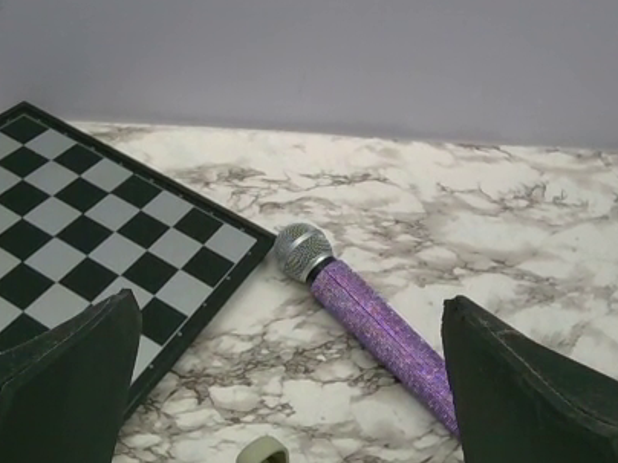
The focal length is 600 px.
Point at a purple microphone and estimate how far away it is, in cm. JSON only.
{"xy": [302, 249], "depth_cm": 53.7}
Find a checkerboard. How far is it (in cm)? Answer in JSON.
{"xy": [23, 223], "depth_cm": 52.3}
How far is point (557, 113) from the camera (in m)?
0.776
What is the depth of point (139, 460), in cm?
42.8
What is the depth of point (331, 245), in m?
0.608
